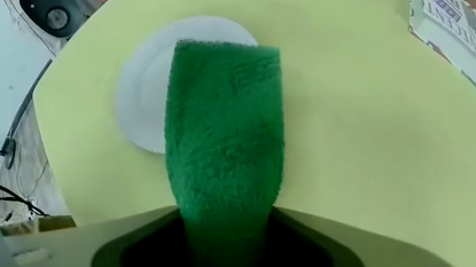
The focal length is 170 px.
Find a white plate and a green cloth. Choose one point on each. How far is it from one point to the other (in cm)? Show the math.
White plate: pixel (142, 86), depth ~ 17.0 cm
Green cloth: pixel (224, 122), depth ~ 6.9 cm
Offset across the image ~ 9.8 cm
Depth offset = 17.0 - 6.9 = 10.1 cm
Straight-line distance = sqrt(offset across the image**2 + depth offset**2) = sqrt(9.8**2 + 10.1**2) = 14.1 cm
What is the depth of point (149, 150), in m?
0.145
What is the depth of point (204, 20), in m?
0.178
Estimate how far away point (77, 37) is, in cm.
25.4
